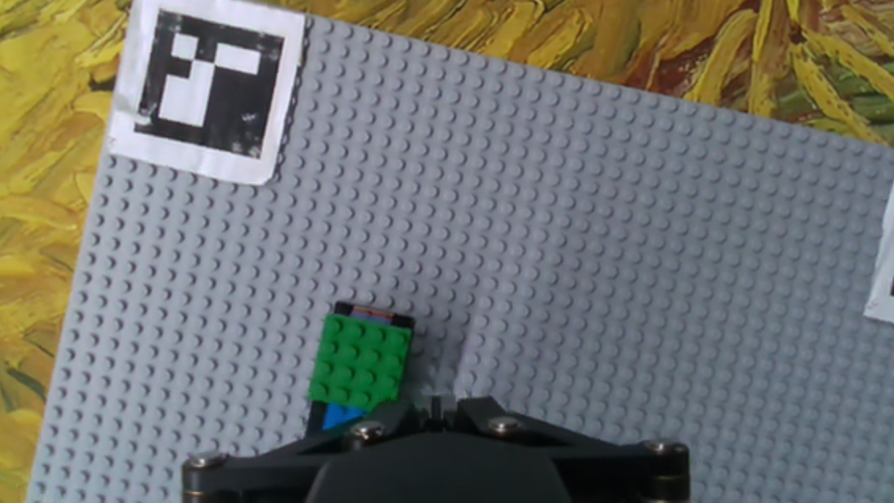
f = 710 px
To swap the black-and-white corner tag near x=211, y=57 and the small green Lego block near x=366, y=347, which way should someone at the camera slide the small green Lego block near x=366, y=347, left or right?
left
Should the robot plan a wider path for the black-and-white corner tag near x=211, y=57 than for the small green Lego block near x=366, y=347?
yes
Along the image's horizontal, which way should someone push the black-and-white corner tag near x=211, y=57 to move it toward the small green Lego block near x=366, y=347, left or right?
right
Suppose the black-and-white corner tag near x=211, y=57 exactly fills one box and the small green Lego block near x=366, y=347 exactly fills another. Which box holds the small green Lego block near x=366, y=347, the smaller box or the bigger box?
the smaller box
